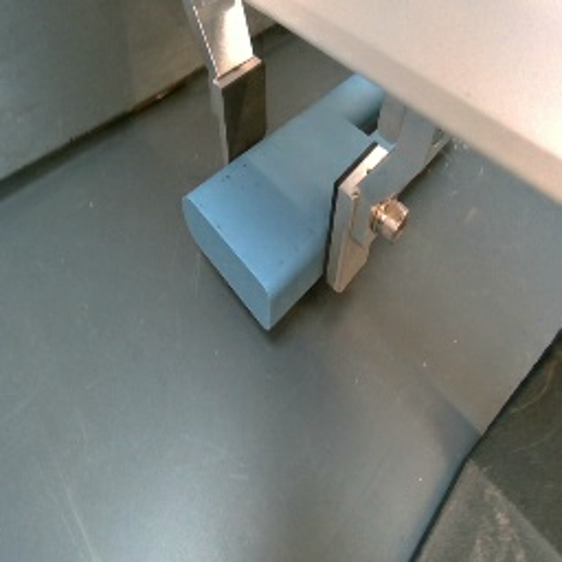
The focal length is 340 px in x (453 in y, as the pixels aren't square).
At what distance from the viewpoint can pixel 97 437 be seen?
0.120 metres

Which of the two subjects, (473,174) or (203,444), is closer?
(203,444)

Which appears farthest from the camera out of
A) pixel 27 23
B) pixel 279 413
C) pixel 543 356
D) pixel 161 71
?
pixel 161 71

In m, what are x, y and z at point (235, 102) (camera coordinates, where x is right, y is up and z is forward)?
(-0.016, 0.055, 0.140)

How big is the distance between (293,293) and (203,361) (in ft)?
0.132

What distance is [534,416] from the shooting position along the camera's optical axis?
0.329 ft

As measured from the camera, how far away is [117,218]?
0.167m

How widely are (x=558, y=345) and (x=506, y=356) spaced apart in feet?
0.130

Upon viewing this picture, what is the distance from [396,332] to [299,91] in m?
0.136

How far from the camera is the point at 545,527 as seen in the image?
10.0 centimetres

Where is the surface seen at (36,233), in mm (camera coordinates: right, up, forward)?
(-114, 17, 162)

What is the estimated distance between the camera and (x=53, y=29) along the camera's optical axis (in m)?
0.175

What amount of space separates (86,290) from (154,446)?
64 mm

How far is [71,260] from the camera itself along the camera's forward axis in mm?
155

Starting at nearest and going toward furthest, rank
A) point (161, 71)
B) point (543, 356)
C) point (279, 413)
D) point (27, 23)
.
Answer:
point (543, 356)
point (279, 413)
point (27, 23)
point (161, 71)

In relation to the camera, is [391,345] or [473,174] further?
[473,174]

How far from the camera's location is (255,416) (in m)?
0.124

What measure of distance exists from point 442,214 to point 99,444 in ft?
0.550

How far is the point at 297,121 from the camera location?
158 mm

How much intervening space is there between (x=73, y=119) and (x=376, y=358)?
17.8 centimetres

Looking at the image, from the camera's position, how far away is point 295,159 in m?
0.146

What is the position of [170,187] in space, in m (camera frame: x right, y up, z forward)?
(-0.054, 0.036, 0.177)

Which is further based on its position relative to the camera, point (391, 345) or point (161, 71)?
point (161, 71)
